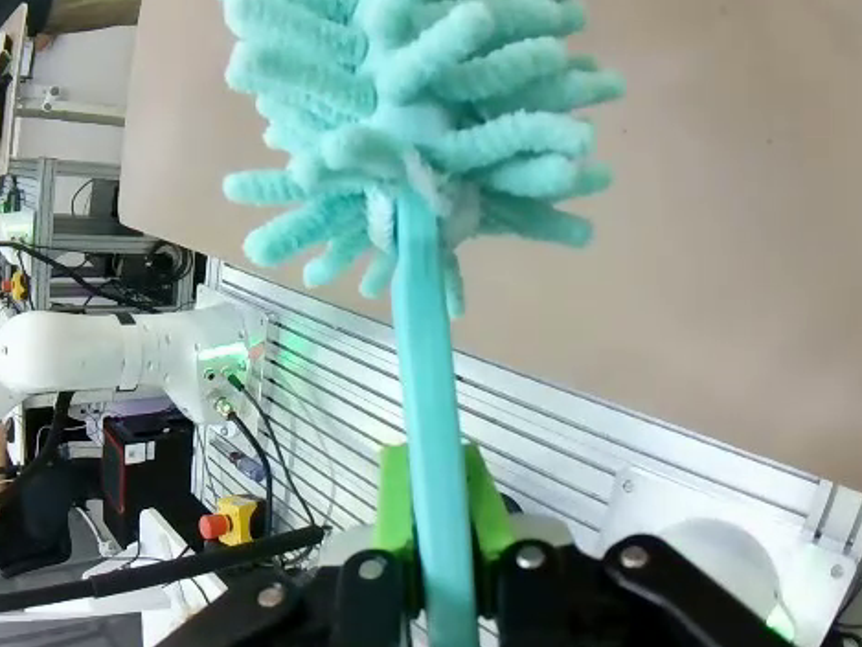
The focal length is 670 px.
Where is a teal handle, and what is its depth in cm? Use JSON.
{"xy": [418, 293], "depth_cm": 12.6}
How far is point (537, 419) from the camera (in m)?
0.615
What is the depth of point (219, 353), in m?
0.977
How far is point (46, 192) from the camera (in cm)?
204.6
